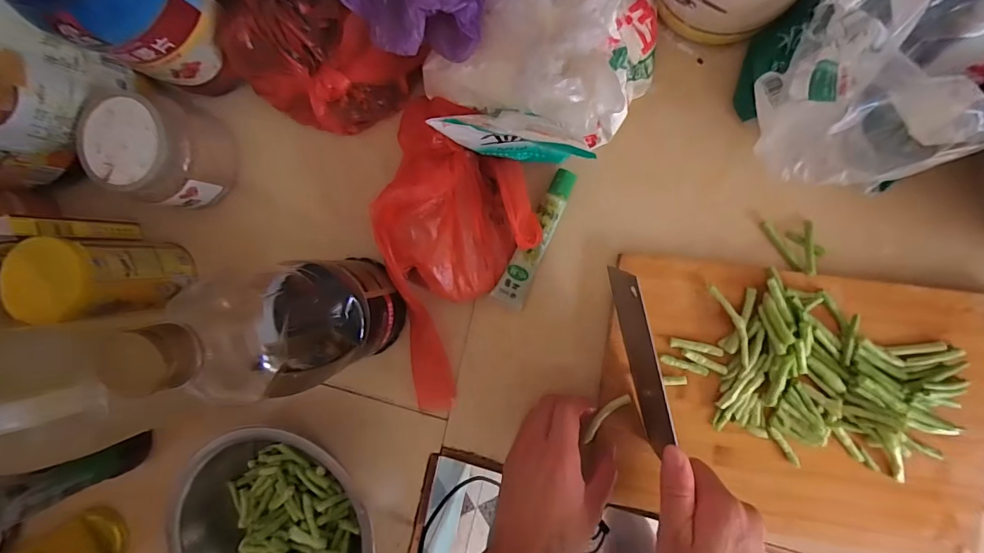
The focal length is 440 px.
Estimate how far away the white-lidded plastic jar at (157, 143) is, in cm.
44.0
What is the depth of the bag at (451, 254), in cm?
41.1
